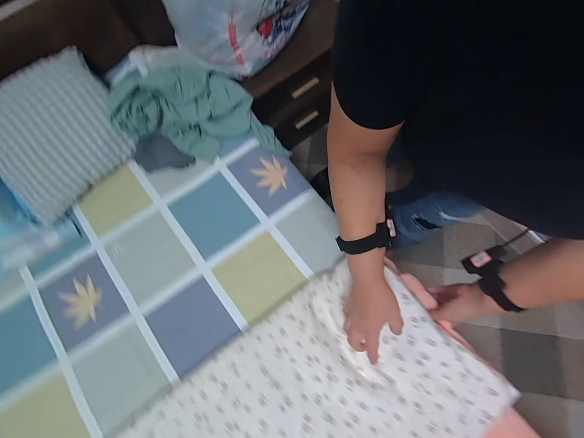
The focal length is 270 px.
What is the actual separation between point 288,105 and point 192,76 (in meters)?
0.404

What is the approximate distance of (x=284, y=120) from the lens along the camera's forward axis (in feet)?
3.606

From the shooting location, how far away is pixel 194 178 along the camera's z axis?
72.3 centimetres

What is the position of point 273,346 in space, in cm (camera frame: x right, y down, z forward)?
(-3.8, 26.0, 54.7)

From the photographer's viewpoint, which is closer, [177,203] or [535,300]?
[535,300]

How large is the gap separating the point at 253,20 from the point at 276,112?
32.9 cm

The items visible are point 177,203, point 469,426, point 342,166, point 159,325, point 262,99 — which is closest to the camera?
point 342,166

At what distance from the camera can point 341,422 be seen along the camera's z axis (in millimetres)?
493

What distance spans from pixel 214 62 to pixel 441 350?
932 millimetres

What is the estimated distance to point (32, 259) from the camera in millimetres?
678

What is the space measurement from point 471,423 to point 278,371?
356 millimetres

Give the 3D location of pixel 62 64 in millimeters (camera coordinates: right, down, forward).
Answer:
(-558, -376, 653)

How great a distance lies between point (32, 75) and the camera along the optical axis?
25.05 inches

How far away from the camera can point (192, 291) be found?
67.0cm

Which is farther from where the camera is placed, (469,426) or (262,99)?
(262,99)

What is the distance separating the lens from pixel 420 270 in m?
1.131

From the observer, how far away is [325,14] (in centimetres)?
93.6

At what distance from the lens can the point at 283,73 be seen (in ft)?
2.928

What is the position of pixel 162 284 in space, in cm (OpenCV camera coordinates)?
(-31.4, 15.9, 65.2)

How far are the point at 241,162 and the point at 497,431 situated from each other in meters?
0.801

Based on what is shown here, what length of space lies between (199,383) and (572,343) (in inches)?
55.36

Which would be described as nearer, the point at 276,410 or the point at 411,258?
the point at 276,410

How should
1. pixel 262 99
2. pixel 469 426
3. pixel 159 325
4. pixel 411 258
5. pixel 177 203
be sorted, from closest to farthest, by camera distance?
pixel 469 426
pixel 159 325
pixel 177 203
pixel 262 99
pixel 411 258
